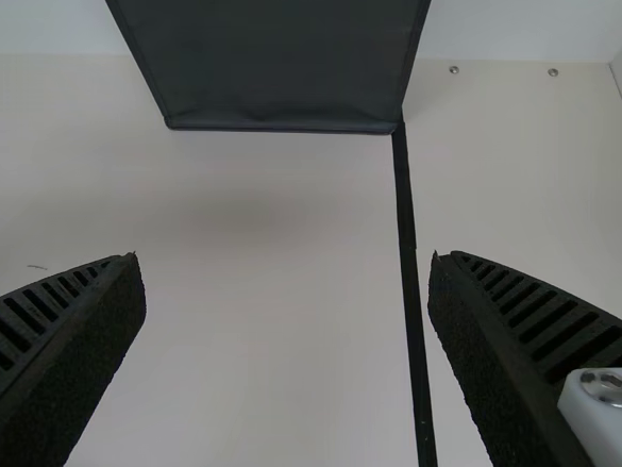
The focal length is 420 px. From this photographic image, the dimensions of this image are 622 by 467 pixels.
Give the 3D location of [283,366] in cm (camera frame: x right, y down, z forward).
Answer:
(-2.7, 13.2, 41.3)

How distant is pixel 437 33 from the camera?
0.55m

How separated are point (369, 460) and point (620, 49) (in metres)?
0.62

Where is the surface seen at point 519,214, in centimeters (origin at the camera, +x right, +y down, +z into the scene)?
(24.5, -2.3, 48.6)

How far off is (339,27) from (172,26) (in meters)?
0.16

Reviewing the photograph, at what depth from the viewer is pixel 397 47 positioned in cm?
41.8

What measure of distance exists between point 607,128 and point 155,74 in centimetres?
56.9

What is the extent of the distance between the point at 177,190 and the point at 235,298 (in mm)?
154

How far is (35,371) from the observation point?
0.07 meters

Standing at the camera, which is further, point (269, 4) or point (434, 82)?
point (434, 82)

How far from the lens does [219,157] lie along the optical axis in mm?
518

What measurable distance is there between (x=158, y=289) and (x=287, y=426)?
0.634ft

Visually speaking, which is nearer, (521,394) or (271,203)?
(521,394)

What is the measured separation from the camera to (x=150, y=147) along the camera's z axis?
1.719 ft

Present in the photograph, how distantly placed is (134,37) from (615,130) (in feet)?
1.94

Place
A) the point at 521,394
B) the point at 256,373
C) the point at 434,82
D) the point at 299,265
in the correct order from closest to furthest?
the point at 521,394 → the point at 256,373 → the point at 299,265 → the point at 434,82

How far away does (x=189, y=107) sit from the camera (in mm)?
511

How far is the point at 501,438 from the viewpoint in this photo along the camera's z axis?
7.3 cm

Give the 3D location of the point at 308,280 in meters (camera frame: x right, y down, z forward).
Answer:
(-0.002, 0.050, 0.451)

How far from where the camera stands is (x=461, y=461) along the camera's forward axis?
37.7 centimetres

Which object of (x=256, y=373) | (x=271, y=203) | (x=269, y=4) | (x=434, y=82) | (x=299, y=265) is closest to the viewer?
(x=269, y=4)

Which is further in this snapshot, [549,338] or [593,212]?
[593,212]

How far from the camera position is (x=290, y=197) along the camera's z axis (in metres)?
0.49
